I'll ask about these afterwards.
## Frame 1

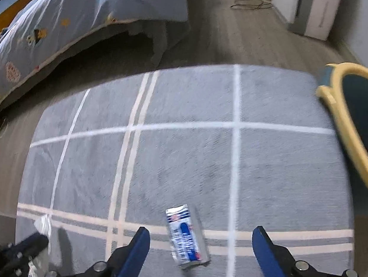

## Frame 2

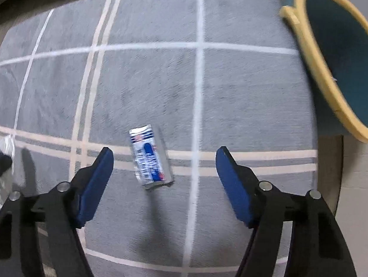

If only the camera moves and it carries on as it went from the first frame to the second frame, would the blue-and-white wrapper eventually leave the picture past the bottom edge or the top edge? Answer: The top edge
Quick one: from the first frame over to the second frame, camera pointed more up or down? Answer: Down
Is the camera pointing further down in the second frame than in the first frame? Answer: Yes
